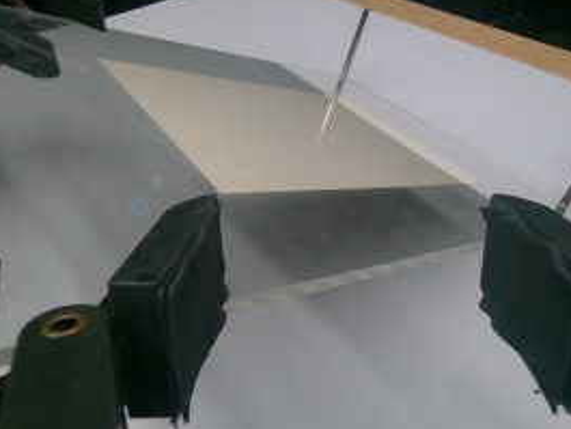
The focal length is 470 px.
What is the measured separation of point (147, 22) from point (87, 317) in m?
0.570

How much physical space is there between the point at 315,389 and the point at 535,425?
0.099m

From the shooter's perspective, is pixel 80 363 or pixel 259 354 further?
pixel 259 354

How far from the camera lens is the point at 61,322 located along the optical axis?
69mm

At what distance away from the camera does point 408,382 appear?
0.222m

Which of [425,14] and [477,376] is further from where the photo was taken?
[425,14]

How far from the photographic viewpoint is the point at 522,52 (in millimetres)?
488

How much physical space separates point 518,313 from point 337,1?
57.8 centimetres

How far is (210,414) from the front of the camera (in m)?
0.220

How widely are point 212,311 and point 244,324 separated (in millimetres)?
169

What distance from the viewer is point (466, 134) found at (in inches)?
14.10

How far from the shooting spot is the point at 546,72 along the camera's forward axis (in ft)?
1.378

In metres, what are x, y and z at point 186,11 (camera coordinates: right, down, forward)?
(-0.123, -0.252, 0.580)

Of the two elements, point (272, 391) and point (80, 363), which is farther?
point (272, 391)

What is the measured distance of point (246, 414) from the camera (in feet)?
0.716

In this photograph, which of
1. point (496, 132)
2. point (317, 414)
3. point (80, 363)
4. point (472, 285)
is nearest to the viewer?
point (80, 363)

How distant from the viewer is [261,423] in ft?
0.704

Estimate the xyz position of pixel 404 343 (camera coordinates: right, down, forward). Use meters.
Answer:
(0.060, 0.065, 0.236)

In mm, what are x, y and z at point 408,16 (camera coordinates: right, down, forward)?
(156, -252, 578)

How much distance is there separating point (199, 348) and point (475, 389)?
18.0cm

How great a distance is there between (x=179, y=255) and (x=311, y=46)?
17.95 inches

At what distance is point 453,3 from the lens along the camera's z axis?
5.323 feet

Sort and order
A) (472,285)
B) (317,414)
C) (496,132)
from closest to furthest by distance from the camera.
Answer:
1. (317,414)
2. (472,285)
3. (496,132)
